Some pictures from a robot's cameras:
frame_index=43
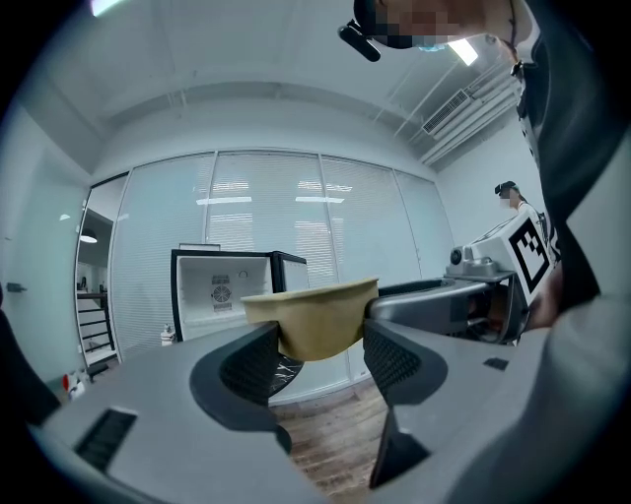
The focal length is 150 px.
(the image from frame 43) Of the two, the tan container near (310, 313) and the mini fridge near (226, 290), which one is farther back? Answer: The mini fridge
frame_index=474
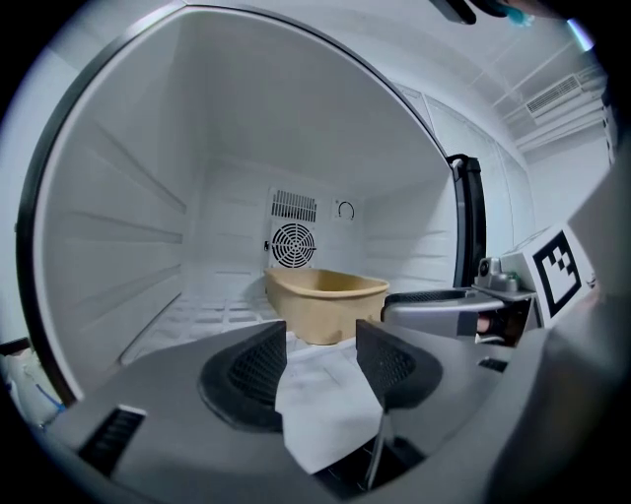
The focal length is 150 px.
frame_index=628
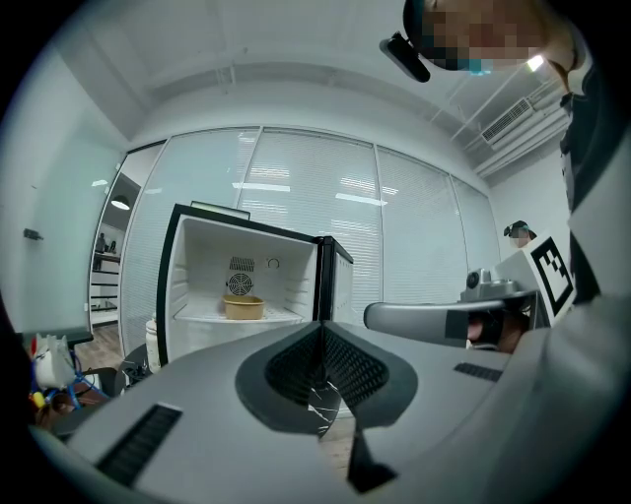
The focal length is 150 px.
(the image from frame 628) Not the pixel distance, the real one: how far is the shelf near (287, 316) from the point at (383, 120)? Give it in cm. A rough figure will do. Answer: 219 centimetres
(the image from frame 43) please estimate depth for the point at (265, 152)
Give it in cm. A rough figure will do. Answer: 134 centimetres
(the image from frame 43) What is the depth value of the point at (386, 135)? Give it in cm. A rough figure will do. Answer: 203 centimetres
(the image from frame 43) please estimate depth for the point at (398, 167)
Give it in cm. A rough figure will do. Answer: 188 centimetres
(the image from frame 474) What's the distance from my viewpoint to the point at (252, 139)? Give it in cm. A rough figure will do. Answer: 16 centimetres
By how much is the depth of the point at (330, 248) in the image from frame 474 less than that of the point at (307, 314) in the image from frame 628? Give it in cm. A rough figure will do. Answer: 12 centimetres
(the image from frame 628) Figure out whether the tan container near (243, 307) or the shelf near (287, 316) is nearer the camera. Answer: The tan container
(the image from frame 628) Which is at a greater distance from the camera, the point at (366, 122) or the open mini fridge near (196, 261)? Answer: The point at (366, 122)
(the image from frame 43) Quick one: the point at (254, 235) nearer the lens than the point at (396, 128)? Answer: Yes
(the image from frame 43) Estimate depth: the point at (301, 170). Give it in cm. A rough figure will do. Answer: 140 centimetres
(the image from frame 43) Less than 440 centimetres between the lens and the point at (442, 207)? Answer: Yes
